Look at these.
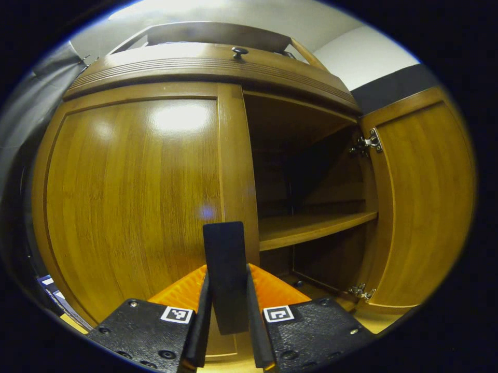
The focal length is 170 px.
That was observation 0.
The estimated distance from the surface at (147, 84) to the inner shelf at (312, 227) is 30.0 cm.
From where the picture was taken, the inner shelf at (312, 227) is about 21.7 cm away.
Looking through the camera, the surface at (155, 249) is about 11.3 cm away.
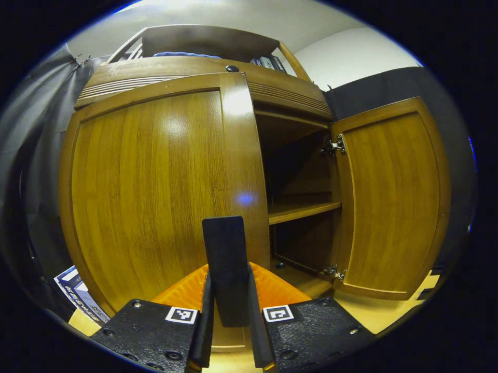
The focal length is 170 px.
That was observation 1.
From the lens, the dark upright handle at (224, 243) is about 11.1 cm away.
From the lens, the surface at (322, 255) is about 41.7 cm away.
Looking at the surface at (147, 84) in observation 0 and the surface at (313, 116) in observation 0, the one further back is the surface at (313, 116) in observation 0.
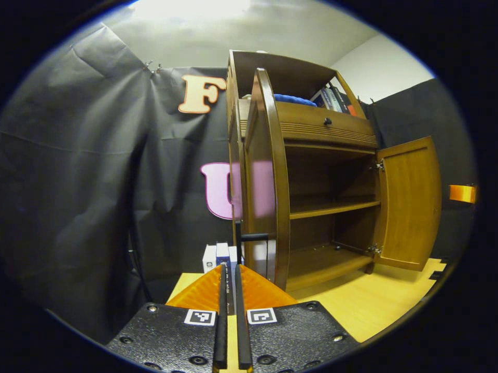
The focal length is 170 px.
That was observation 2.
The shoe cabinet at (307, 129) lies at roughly 43.4 cm from the camera.
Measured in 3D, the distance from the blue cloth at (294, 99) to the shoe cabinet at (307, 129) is 14.9 cm.
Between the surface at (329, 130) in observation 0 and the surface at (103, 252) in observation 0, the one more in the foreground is the surface at (103, 252) in observation 0.
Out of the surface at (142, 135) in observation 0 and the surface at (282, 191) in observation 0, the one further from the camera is the surface at (282, 191) in observation 0.
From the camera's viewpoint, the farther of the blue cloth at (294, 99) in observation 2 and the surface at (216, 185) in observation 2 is the surface at (216, 185) in observation 2.
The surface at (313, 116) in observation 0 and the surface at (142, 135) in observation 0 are 26.7 cm apart.
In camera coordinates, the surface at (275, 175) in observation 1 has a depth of 59.4 cm.
